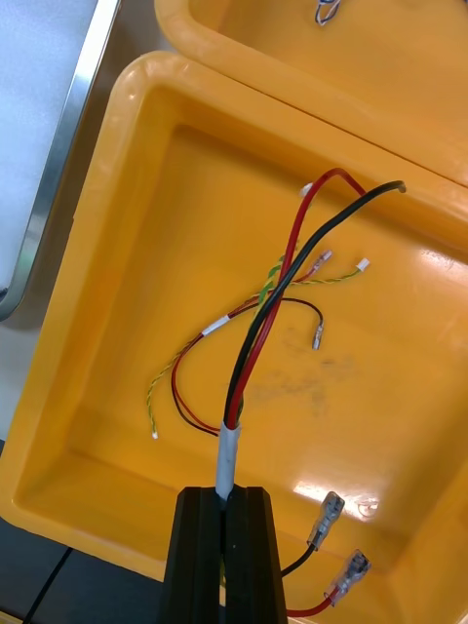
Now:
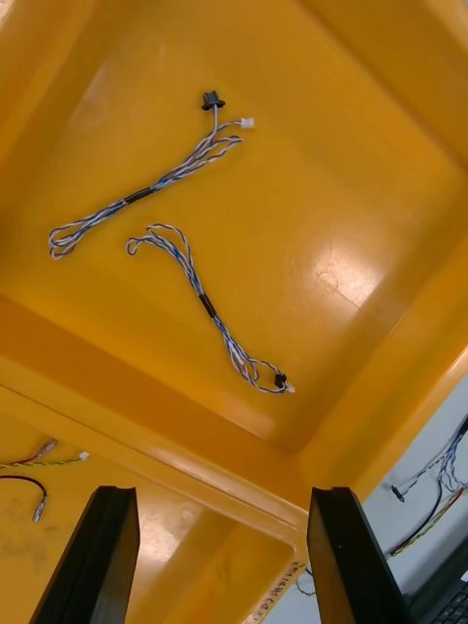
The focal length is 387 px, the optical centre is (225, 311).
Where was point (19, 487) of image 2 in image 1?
[295, 311]
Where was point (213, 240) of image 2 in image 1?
out of view
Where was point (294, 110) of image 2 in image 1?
out of view
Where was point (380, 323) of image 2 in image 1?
out of view
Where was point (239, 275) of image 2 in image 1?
out of view
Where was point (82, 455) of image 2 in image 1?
[361, 266]
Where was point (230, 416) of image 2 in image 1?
out of view
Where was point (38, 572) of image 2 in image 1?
[317, 414]
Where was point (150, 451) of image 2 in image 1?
out of view
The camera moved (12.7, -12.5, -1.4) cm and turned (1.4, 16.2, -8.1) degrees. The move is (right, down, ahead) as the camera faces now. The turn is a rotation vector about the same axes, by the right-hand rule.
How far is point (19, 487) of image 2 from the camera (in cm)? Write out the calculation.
In image 1: (295, 311)
Lens distortion: small
With the camera's turn undone = (295, 311) rotated by (-1.4, -16.2, 8.1) degrees = (184, 322)
Parallax in x = 184 − 19 = 165 px
Pixels from centre = 184 − 225 = -41 px
Depth = (focal length × move right − pixels from centre × move ahead) ÷ parallax = (387 × 12.7 − (-41) × (-1.4)) ÷ 165 = (4914.9 − 57.4) ÷ 165 = 4857.5 ÷ 165 = 29.4 cm
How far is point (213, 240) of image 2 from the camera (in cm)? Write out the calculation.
In image 1: out of view, so can't triangulate
Depth ≈ 27.1 cm
